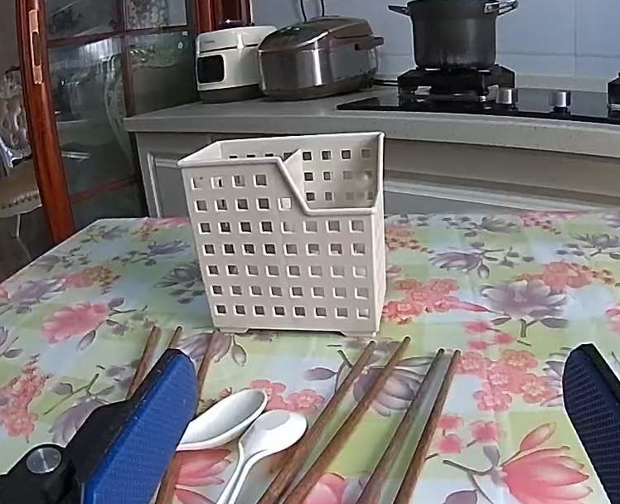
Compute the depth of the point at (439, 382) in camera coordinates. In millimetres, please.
Its depth is about 338 mm.
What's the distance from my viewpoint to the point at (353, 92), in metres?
Roughly 1.357 m from the viewpoint.
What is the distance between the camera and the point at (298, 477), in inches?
It's about 10.8 in away.
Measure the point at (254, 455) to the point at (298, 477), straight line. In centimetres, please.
It comes to 2.9 cm.
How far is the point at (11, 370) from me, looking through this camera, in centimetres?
39.5 cm from the camera.
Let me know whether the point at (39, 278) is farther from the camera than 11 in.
Yep.
